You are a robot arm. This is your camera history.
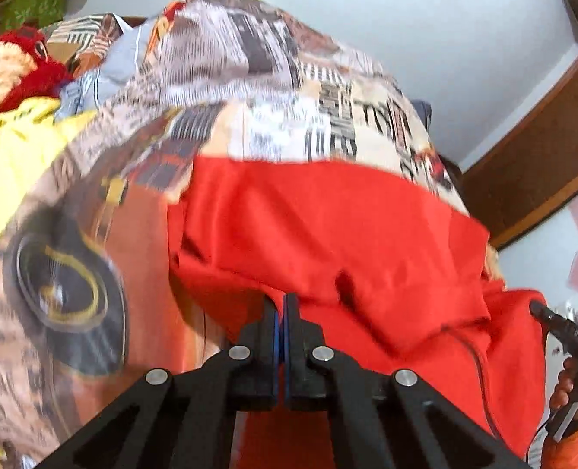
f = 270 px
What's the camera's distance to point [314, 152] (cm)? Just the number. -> 37.7
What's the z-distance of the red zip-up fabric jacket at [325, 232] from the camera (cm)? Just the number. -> 25.0
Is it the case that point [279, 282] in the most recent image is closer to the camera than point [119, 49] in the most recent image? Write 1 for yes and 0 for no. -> 1
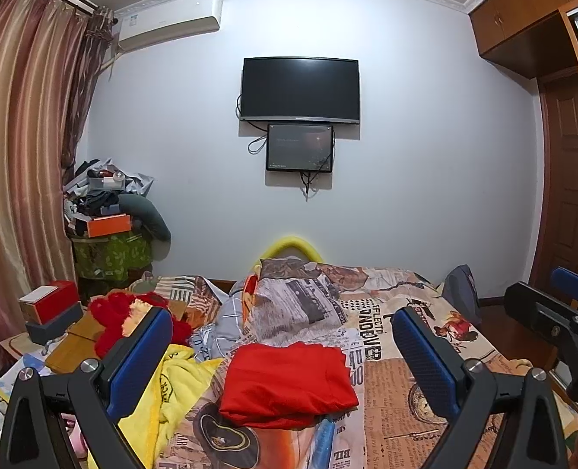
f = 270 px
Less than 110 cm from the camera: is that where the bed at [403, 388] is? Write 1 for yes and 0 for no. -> 1
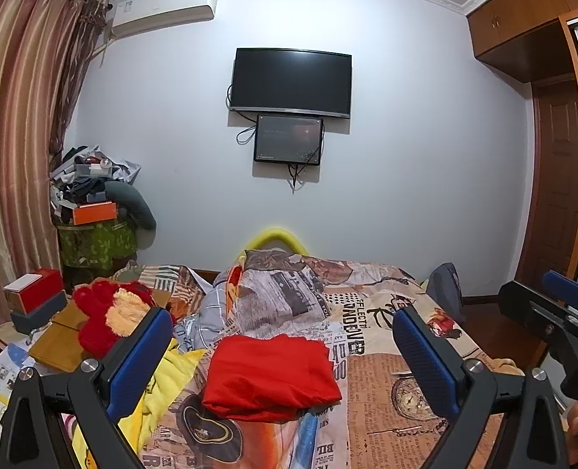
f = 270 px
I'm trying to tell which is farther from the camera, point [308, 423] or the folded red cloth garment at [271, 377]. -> folded red cloth garment at [271, 377]
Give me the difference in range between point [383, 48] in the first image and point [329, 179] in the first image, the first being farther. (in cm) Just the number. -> 86.2
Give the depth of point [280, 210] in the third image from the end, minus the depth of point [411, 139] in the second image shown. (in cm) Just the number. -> -127.3
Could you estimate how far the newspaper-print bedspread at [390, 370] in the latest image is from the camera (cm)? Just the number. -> 48.8
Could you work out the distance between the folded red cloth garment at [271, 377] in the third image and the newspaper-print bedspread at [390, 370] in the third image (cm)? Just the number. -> 25.8
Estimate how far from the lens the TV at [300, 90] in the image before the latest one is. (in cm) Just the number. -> 144.0
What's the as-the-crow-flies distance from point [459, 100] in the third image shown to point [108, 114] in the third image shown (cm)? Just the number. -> 260.7
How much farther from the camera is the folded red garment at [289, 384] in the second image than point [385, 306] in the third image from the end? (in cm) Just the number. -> 22.2
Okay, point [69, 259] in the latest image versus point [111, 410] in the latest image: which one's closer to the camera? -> point [111, 410] in the latest image
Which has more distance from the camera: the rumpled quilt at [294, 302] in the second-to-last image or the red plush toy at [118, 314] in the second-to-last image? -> rumpled quilt
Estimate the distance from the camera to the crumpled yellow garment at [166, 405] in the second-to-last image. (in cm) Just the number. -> 36.2
